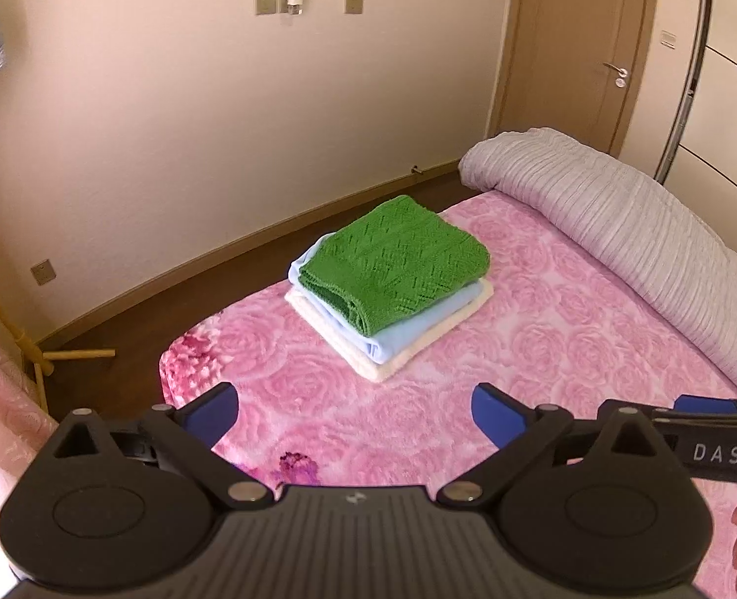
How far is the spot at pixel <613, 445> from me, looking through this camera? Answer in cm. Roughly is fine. I'd estimate 7 centimeters.
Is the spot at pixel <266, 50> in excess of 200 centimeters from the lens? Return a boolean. False
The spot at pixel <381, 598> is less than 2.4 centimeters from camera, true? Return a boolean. False
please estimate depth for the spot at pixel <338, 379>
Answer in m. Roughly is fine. I'd estimate 0.55 meters.
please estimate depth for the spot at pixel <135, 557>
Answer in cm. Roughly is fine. It's 4 centimeters away.
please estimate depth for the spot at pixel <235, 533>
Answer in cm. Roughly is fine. That's 5 centimeters.
